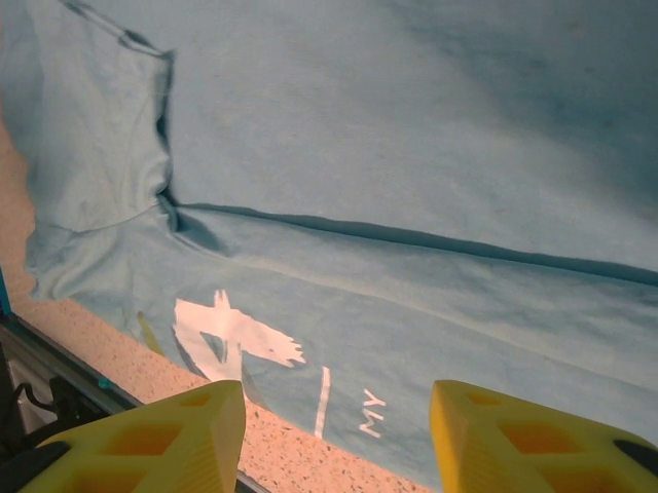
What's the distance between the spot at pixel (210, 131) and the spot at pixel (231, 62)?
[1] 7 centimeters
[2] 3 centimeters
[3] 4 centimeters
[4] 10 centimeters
[3] 4 centimeters
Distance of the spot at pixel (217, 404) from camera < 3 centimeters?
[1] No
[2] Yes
[1] No
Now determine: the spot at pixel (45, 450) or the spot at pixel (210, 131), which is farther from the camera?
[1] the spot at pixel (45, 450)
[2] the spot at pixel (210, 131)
[2] the spot at pixel (210, 131)
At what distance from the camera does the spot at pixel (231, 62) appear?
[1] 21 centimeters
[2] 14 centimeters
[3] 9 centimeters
[1] 21 centimeters
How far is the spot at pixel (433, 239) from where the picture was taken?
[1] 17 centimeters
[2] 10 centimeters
[1] 17 centimeters
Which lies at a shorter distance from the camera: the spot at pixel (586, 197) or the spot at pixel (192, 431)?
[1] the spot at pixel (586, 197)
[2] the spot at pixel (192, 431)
[2] the spot at pixel (192, 431)
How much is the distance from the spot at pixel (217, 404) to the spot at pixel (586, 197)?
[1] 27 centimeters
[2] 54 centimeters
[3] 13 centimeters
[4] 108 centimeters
[3] 13 centimeters
